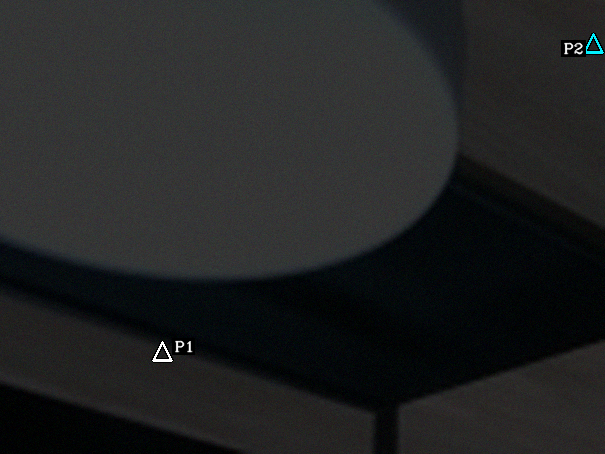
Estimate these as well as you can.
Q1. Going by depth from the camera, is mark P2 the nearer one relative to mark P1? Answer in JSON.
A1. {"estimate": true}

